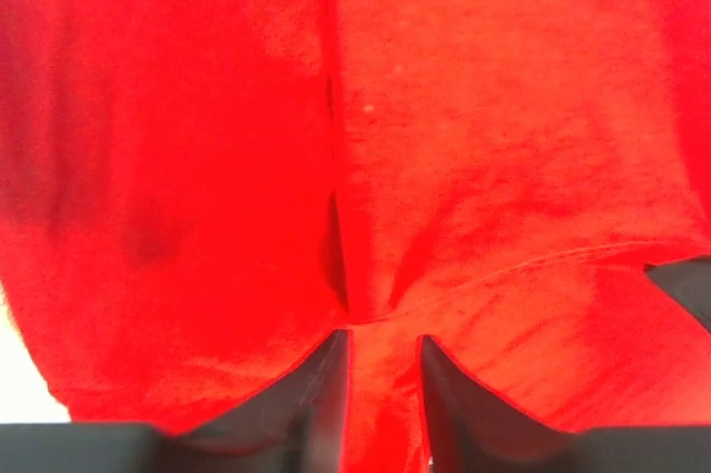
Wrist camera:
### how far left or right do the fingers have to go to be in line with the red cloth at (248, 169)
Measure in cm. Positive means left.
3.8

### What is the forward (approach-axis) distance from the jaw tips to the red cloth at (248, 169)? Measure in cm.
3.1

